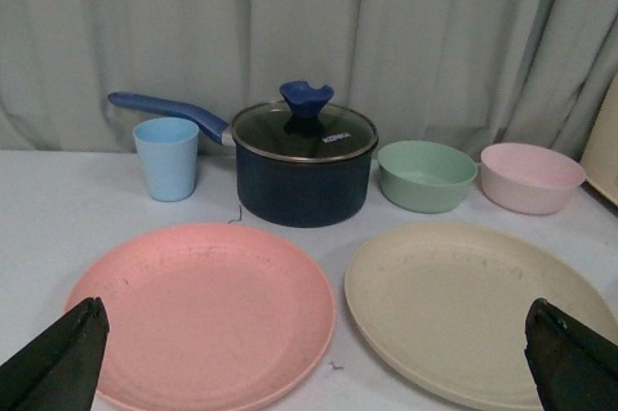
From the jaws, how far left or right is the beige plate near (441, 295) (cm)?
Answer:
16.2 centimetres to the right or so.
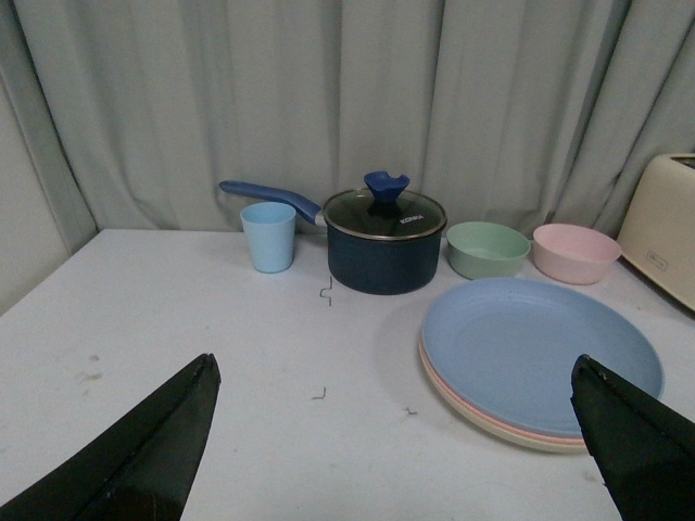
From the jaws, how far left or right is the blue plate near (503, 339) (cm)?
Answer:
16.8 centimetres to the right or so.
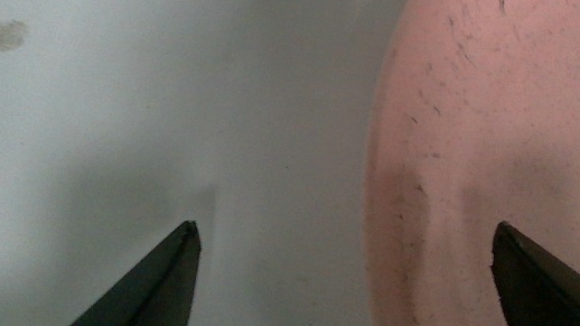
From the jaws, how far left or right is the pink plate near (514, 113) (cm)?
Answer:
5.3 centimetres to the right or so.
